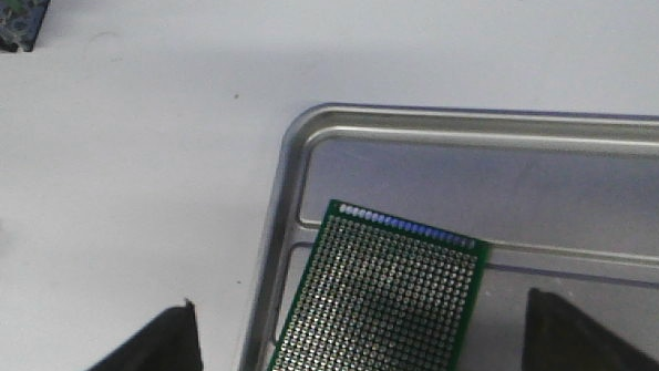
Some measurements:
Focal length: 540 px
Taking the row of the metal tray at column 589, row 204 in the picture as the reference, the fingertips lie below it.
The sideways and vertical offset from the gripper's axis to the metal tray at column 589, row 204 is 7.9 cm to the right and 0.0 cm up.
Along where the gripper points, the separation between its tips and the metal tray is 7.9 cm.
